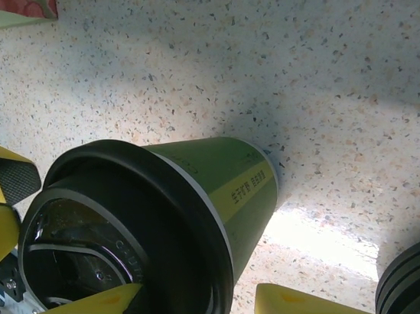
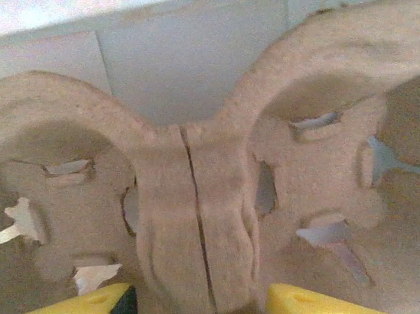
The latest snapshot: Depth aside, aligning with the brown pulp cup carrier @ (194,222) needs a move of 0.002 meters to the left and 0.031 meters up.
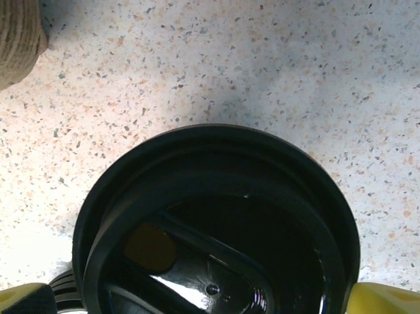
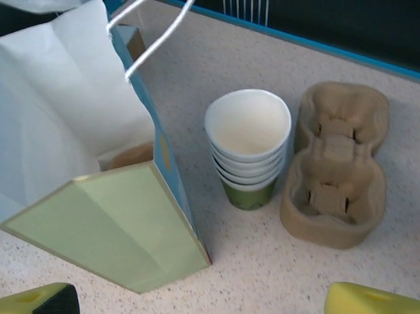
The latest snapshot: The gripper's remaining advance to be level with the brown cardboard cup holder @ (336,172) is 0.266 meters.
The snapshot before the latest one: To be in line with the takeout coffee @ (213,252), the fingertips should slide 0.004 meters to the right.
